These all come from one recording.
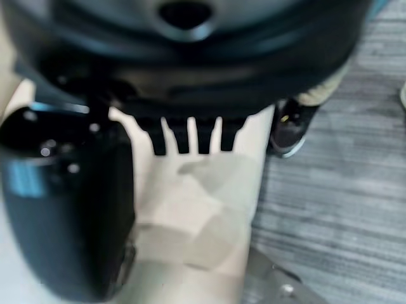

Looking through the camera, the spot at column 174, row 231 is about 21.8 cm away.
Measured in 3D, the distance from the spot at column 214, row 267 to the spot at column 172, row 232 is 6.2 cm.
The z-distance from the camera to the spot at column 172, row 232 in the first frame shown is 21.9 cm.
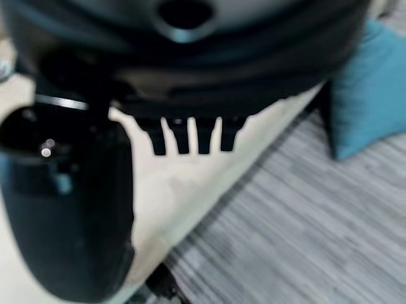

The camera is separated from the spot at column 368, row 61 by 53.7 cm.
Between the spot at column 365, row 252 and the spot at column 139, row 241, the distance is 65.4 cm.
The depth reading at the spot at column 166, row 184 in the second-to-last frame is 24.1 cm.
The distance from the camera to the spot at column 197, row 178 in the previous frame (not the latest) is 24.0 cm.
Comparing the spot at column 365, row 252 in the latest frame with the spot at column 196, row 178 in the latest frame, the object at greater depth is the spot at column 365, row 252 in the latest frame.
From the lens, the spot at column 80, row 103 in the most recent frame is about 6.6 cm away.
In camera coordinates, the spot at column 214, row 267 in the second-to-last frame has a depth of 21.5 cm.
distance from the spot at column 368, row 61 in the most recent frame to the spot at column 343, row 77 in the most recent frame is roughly 7.0 cm
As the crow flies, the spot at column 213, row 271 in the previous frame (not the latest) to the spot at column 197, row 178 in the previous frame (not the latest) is 10.7 cm.
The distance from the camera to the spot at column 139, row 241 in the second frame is 27.3 cm.
